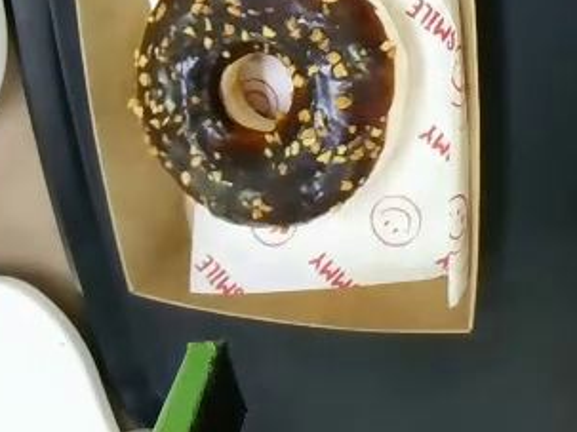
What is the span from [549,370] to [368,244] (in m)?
0.083

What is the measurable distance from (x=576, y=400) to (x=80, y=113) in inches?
9.07

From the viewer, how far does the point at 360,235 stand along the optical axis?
23.3 cm

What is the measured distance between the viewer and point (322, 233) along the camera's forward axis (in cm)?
23.6

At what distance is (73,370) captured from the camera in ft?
1.020

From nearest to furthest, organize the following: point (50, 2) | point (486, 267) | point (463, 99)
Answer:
point (463, 99) < point (486, 267) < point (50, 2)

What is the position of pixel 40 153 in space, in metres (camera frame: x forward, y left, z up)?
(0.285, 0.107, 0.025)

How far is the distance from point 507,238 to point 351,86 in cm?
8.0

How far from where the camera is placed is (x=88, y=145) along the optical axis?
0.288m

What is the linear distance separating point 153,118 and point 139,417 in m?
0.166

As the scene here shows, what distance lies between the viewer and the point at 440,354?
25.4cm

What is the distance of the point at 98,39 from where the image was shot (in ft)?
0.748

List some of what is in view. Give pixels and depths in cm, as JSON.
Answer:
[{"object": "paper liner", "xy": [417, 54], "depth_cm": 20.0}]

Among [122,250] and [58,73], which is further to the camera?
[58,73]

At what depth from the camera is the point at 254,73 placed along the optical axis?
0.707 ft

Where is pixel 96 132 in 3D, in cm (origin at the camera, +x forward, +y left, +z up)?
(23.7, 6.9, 2.8)

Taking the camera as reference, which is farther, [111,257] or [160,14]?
[111,257]

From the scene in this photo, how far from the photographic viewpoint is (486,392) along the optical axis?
0.826ft
